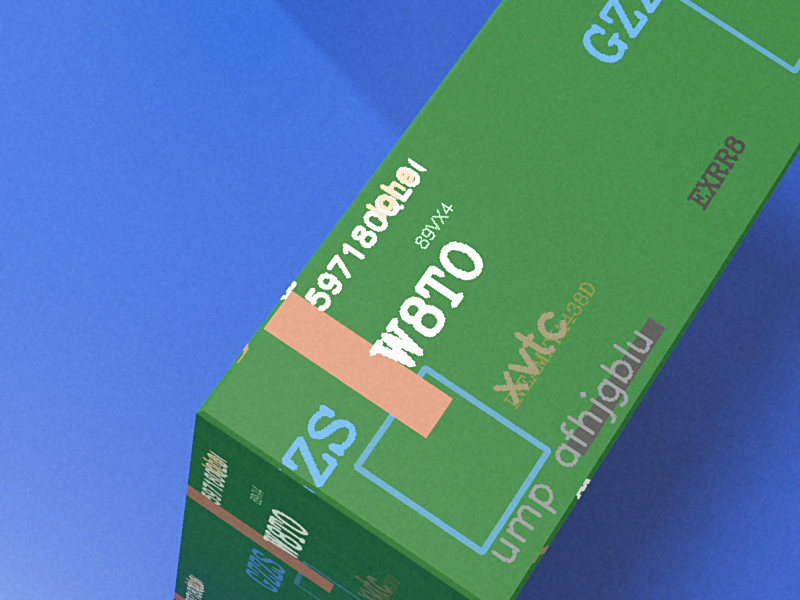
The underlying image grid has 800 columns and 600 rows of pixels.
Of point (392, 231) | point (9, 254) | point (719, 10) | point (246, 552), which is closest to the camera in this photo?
point (392, 231)

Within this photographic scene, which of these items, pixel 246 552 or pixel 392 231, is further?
pixel 246 552

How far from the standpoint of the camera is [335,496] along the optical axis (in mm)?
293

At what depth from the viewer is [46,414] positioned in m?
0.506

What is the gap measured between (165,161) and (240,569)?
0.192 meters

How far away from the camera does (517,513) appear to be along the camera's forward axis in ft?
0.970

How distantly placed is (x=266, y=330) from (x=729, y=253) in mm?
82

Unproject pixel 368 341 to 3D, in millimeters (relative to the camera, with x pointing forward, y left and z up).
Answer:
(302, 5, -7)

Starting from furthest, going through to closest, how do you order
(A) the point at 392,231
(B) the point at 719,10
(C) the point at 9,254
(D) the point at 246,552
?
(C) the point at 9,254 > (D) the point at 246,552 > (B) the point at 719,10 > (A) the point at 392,231

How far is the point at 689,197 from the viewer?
1.048 feet

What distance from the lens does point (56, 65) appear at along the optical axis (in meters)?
0.542

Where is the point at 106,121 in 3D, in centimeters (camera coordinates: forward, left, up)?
(53.8, 8.7, 5.3)

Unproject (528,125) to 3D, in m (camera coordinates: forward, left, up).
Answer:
(0.320, -0.023, 0.031)

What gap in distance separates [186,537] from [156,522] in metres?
0.124

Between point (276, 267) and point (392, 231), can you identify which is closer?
point (392, 231)

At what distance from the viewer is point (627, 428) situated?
529mm

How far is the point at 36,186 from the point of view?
1.734ft

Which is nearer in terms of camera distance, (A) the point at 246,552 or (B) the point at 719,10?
(B) the point at 719,10

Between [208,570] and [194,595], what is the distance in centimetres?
3.6

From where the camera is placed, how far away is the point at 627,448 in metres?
0.526

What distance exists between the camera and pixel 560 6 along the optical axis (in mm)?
329

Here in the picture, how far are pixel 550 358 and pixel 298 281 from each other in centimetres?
4.4
